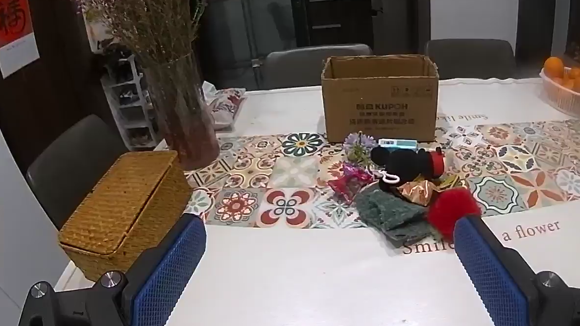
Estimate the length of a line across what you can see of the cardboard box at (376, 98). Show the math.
Physical size ≈ 22.8 cm
Edge pixels: (323, 99), (437, 97)
Size in pixels = √((437 − 323)² + (99 − 97)²) = 114 px
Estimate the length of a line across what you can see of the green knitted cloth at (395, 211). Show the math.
Physical size ≈ 5.8 cm
Edge pixels: (384, 234), (402, 198)
Size in pixels = √((402 − 384)² + (234 − 198)²) = 40 px
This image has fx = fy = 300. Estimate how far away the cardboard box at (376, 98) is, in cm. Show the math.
Distance = focal length × physical size ÷ size in pixels = 300 × 22.8 ÷ 114 = 60.0 cm
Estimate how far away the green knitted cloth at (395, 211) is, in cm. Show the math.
Distance = focal length × physical size ÷ size in pixels = 300 × 5.8 ÷ 40 = 43.5 cm
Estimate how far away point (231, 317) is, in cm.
32.4
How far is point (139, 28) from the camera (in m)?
0.447
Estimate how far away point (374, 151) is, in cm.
52.0
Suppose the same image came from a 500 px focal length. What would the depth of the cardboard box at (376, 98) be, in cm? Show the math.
Distance = focal length × physical size ÷ size in pixels = 500 × 22.8 ÷ 114 = 100.0 cm
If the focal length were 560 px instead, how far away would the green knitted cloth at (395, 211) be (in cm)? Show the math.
Distance = focal length × physical size ÷ size in pixels = 560 × 5.8 ÷ 40 = 81.2 cm
